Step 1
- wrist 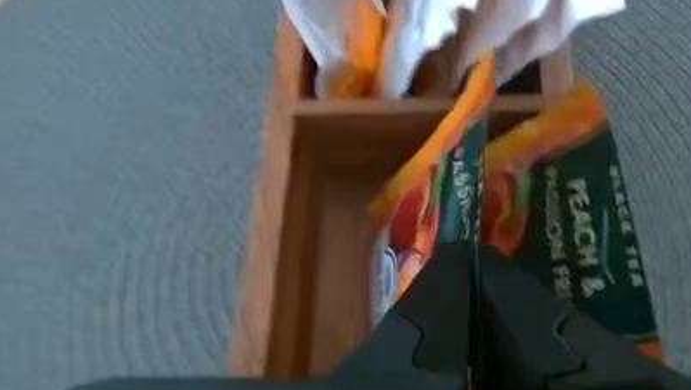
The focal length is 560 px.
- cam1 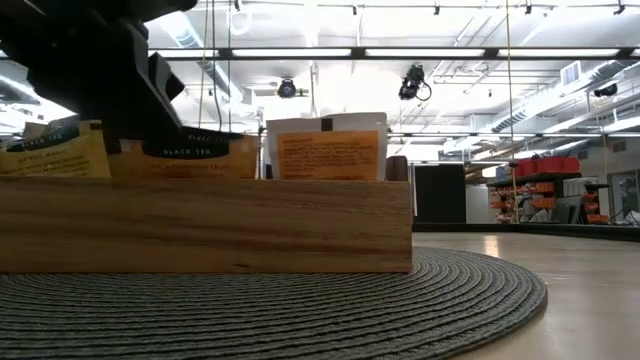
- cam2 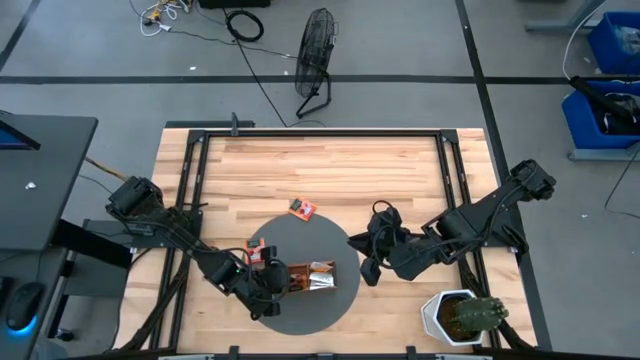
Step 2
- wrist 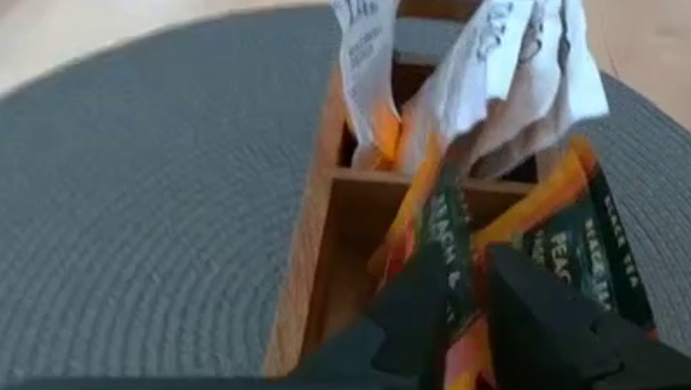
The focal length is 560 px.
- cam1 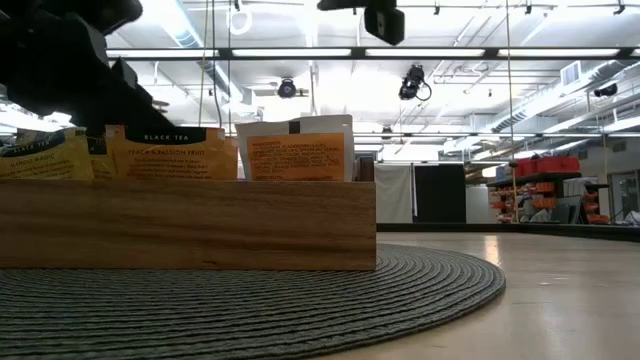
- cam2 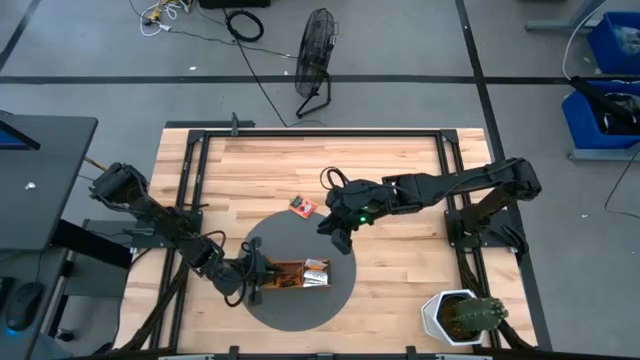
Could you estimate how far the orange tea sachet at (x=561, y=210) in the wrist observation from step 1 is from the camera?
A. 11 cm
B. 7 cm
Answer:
A.
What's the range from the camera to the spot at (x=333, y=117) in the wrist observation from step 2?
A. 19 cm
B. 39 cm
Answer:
A.
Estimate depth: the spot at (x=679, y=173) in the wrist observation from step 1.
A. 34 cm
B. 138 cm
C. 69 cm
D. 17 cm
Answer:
D.
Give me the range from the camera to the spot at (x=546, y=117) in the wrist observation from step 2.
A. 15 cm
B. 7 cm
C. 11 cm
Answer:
A.
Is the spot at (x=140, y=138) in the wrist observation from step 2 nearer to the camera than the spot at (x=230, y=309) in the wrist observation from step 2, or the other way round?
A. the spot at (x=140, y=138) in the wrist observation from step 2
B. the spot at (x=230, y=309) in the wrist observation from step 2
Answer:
B.
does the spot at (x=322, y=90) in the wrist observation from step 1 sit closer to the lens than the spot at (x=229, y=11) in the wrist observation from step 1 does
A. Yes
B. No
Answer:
A.
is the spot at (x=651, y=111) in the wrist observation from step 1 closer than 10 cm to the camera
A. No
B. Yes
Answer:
A.
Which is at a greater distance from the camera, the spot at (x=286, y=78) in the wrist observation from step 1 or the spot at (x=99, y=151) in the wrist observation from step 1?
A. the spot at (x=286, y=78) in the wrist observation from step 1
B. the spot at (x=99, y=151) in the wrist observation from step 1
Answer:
B.
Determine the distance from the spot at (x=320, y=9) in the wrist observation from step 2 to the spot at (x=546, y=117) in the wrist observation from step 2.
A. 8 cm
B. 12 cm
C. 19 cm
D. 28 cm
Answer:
C.
